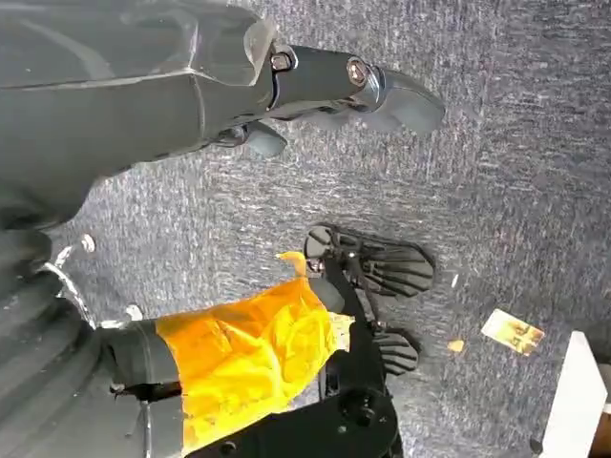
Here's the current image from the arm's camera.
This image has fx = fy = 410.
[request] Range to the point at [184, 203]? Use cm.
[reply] 86.7 cm
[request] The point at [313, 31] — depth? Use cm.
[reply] 64.1 cm
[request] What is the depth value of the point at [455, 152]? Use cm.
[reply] 60.1 cm
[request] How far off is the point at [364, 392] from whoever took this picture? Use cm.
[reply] 37.7 cm
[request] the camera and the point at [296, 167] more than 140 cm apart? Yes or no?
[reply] no
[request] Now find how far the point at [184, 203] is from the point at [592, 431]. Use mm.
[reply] 788 mm
